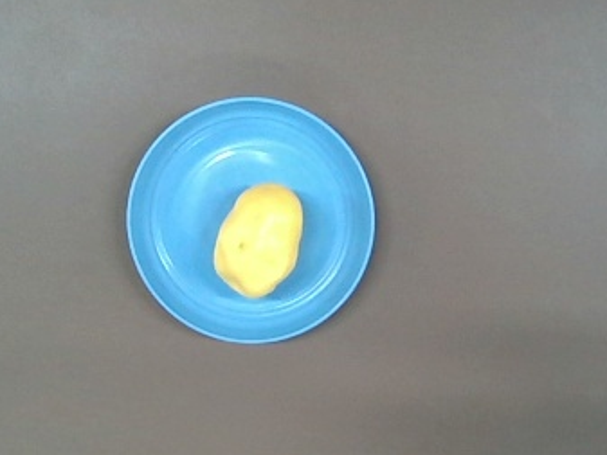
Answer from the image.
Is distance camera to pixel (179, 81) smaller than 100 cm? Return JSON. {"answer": true}
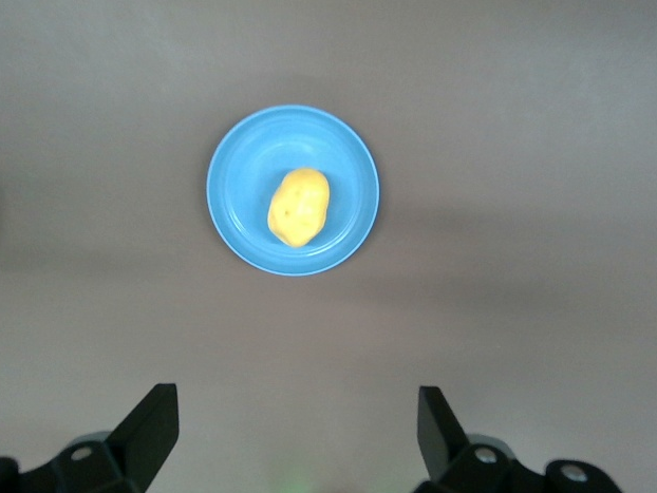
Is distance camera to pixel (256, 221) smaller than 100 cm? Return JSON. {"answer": true}
